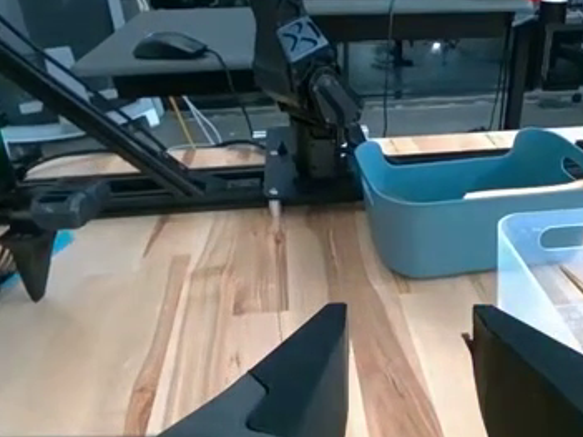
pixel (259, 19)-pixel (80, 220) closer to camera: pixel (80, 220)
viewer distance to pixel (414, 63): 357.5 cm
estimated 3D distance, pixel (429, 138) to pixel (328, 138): 21.9 cm
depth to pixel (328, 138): 56.1 cm
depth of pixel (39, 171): 68.9 cm
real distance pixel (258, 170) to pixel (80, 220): 26.1 cm
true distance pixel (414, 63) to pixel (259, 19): 330.7 cm
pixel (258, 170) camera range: 62.6 cm
